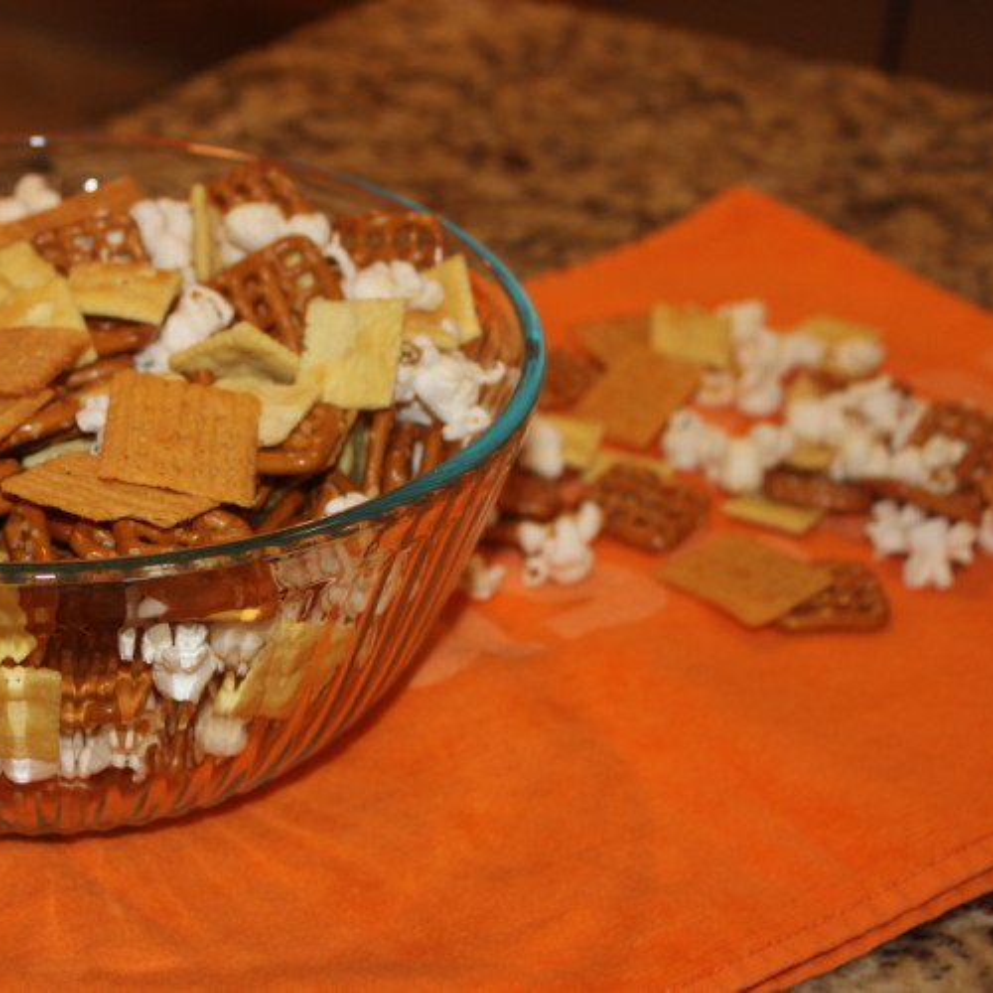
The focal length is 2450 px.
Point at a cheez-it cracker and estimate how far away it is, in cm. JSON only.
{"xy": [181, 437], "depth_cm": 41.7}
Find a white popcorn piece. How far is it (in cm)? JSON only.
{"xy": [447, 388], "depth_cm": 43.7}
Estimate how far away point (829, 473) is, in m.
0.532
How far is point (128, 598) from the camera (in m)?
0.372
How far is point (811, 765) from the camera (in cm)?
44.5
